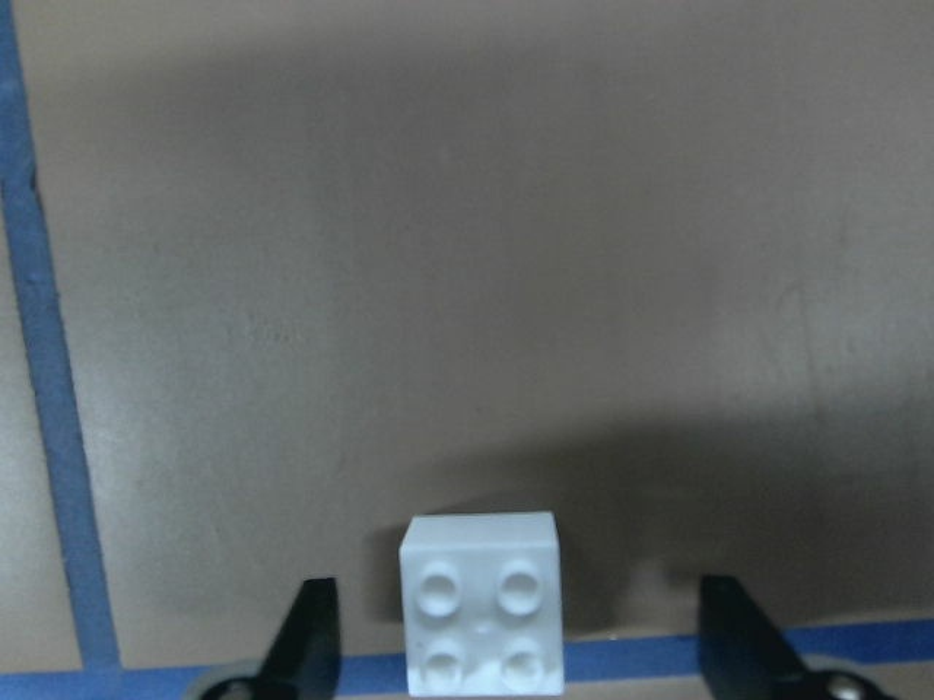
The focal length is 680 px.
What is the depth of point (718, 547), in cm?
15.7
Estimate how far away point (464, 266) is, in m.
0.154
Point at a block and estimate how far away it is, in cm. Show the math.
Pixel: (482, 575)
Endpoints: (403, 607), (559, 603)
Size in pixels = √((559 - 403)² + (607 - 603)²) = 156 px
True size ≈ 3.2 cm
Distance = focal length · true size / size in pixels = 680 · 3.2 / 156 = 13.9 cm
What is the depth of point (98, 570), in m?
0.169
